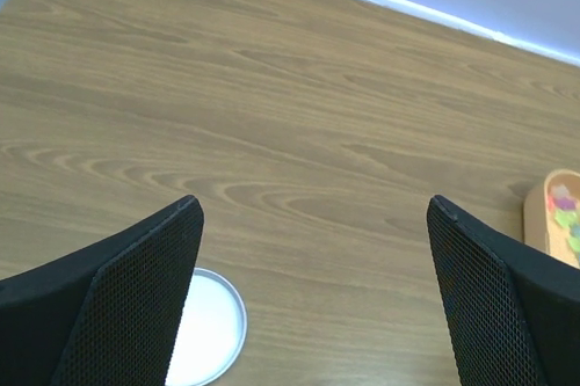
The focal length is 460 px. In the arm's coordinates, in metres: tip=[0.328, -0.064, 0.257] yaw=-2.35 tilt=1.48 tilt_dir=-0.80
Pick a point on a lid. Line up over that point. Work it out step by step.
Lid: pixel (210, 336)
Spot straight below the gripper: (236, 348)
Offset right in the image ≈ -0.020 m
Offset up in the image ≈ 0.009 m
Image right, in the arm's axes = (cos(yaw), sin(yaw)) = (cos(-2.35), sin(-2.35)) = (-0.703, -0.711)
Image up, in the arm's axes = (-sin(yaw), cos(yaw)) = (0.711, -0.703)
Move = offset right * image right + offset up * image up = -0.020 * (-0.703, -0.711) + 0.009 * (0.711, -0.703) = (0.020, 0.008) m
Goal = tip + move = (0.328, -0.064) + (0.020, 0.008) = (0.348, -0.056) m
Length of the move = sqrt(0.020^2 + 0.008^2) = 0.022 m
Lined up before moving (within 0.02 m)? 0.022 >= 0.02, so no
